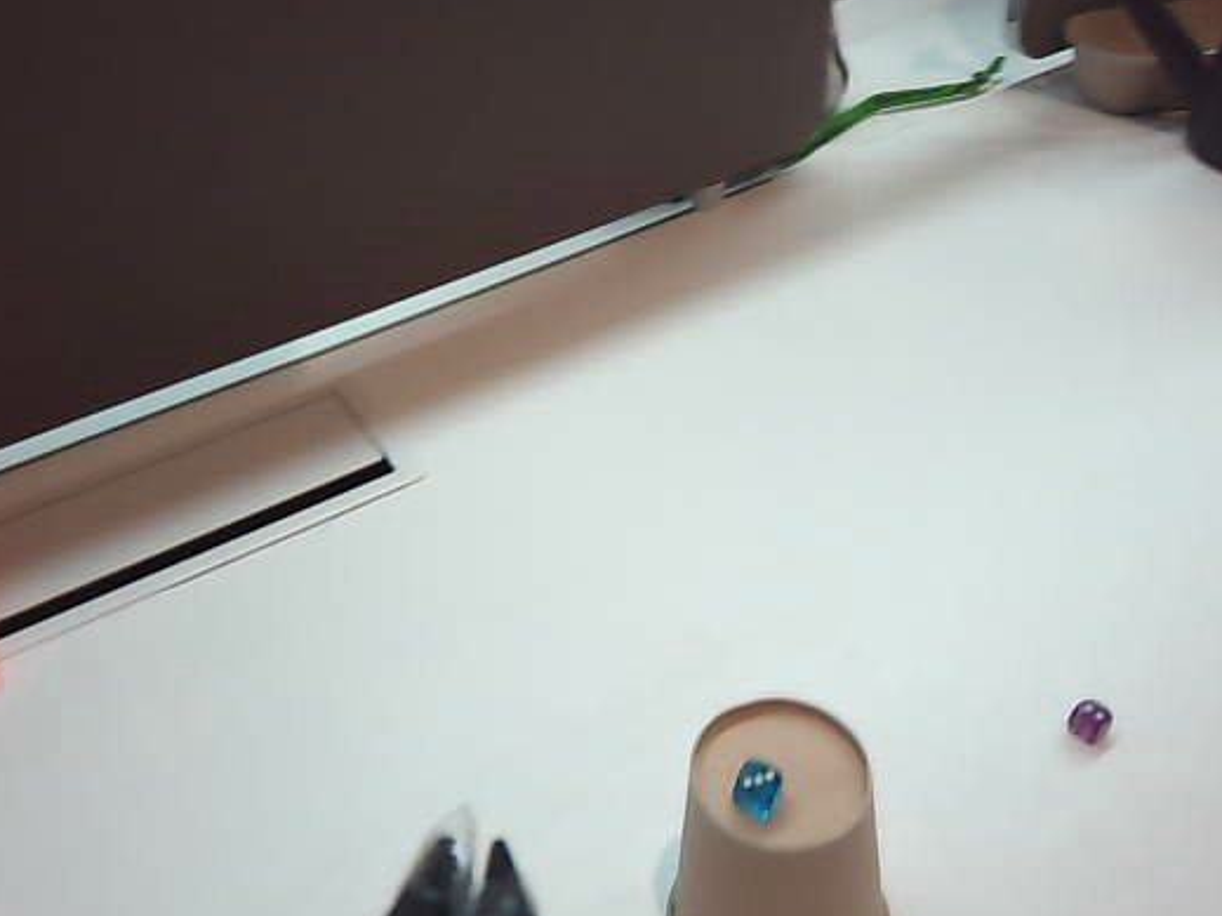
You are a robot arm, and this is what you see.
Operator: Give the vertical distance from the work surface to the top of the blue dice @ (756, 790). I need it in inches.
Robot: Its top is 3.9 inches up.
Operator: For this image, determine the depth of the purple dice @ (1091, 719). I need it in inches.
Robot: Looks like 16.3 inches.
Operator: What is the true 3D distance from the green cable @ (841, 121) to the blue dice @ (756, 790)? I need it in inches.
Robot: Looks like 26.7 inches.
